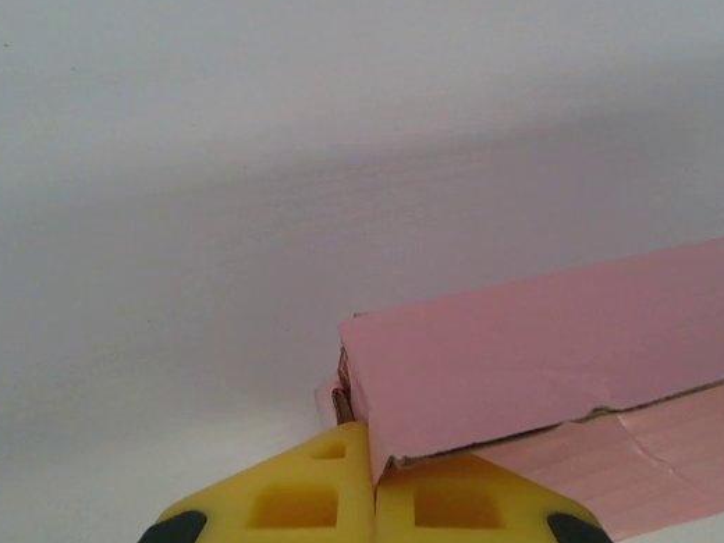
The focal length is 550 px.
Distance of the surface at 400,234 relative to the surface at 339,167?
A) 19 mm
B) 11 mm
C) 58 mm
D) 33 mm
D) 33 mm
What's the camera depth reading for the surface at 362,261?
A) 195 mm
B) 610 mm
C) 345 mm
A) 195 mm
Distance, the surface at 291,57 to the surface at 368,99?
A) 60 mm
B) 33 mm
B) 33 mm
How far would I have to move to get from the surface at 489,13 to the surface at 231,274 in a straight line?
A) 151 mm
B) 91 mm
C) 420 mm
D) 252 mm
A) 151 mm
Camera-to-surface at 400,234 range?
A) 409 mm
B) 97 mm
C) 199 mm
D) 841 mm
C) 199 mm
What's the camera depth reading for the surface at 368,99?
A) 208 mm
B) 323 mm
A) 208 mm
